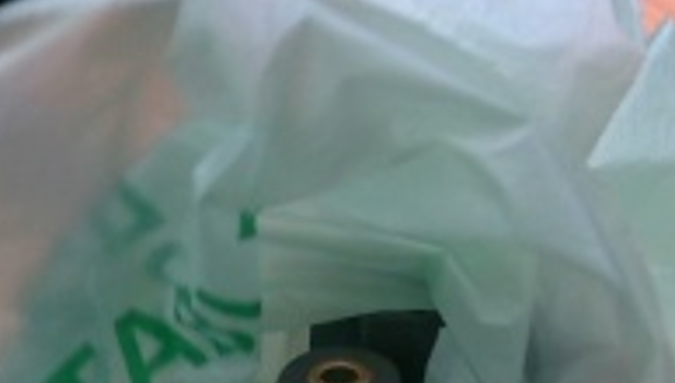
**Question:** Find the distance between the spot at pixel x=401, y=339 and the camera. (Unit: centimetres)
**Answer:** Maybe 8.1 centimetres.

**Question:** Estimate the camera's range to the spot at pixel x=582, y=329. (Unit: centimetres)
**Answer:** It's roughly 6.8 centimetres from the lens.

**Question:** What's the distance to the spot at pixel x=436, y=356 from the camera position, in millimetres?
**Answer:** Around 79 millimetres.

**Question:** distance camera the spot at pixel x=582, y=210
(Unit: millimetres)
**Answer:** Maybe 68 millimetres.

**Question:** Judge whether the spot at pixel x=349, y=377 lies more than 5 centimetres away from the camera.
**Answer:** yes

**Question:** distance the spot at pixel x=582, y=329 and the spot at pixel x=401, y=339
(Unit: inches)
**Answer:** It comes to 0.8 inches.

